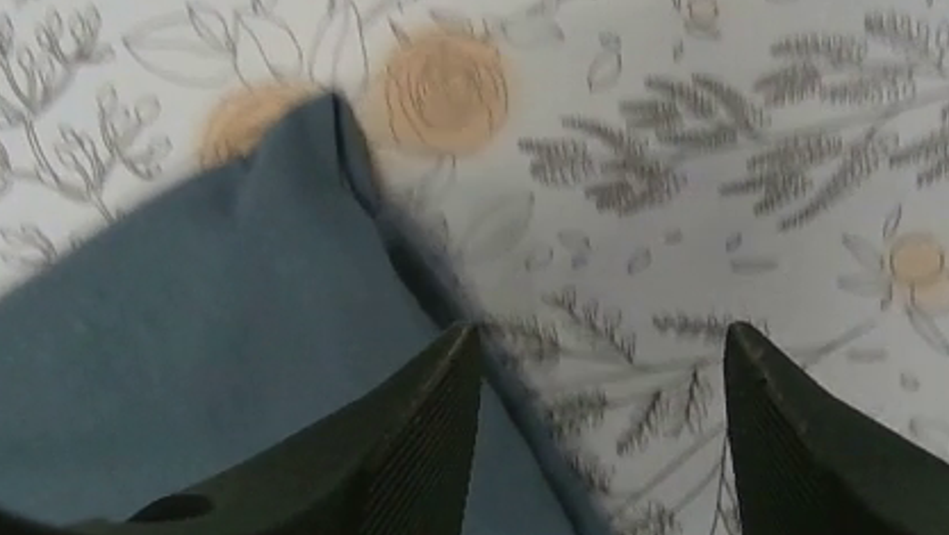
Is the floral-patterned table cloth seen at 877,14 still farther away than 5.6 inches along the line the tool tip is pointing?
no
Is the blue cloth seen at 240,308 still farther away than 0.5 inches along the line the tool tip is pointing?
yes
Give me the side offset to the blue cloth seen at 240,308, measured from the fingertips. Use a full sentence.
Seen from the wrist camera, the blue cloth seen at 240,308 is offset from the fingertips by 7.6 centimetres to the left.
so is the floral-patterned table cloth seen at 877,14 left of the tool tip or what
no
